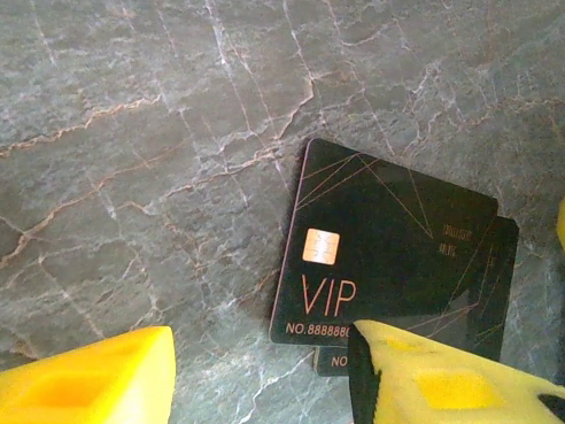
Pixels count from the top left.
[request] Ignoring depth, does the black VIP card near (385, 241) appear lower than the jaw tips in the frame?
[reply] no
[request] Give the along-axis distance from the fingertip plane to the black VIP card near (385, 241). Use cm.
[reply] 4.3 cm
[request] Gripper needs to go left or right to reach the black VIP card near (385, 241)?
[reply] right
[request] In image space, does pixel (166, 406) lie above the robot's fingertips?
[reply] no
